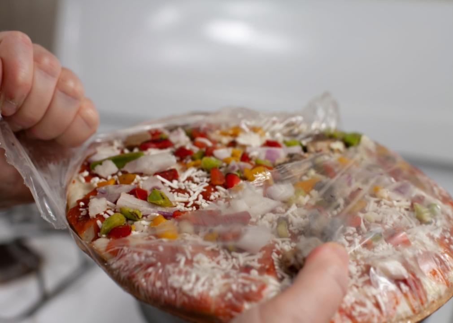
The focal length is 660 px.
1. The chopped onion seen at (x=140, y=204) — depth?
332 mm
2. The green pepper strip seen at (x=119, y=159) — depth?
371 mm
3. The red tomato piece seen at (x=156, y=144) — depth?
391 mm
